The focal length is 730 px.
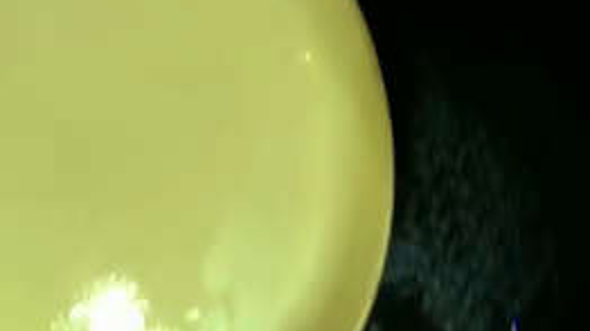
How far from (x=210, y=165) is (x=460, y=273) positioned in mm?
65

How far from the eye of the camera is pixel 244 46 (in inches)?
6.73

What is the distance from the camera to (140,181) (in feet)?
0.587

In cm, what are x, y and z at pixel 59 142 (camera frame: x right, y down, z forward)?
(-5.9, -0.6, 17.9)

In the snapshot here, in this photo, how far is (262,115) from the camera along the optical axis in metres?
0.174

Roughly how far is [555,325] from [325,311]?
0.054 meters

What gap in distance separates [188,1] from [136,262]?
0.065 metres

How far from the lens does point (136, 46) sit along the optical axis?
0.173 meters

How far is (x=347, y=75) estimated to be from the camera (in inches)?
6.73

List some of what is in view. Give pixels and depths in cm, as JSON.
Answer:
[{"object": "wet black tray", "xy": [559, 170], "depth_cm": 17.5}]

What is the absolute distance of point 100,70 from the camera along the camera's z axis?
0.572 ft

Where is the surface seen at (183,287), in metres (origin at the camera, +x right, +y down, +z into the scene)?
(-0.028, 0.031, 0.183)

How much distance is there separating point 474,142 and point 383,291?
1.63 inches

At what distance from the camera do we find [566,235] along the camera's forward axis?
0.580 ft

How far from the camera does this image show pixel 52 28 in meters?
0.173
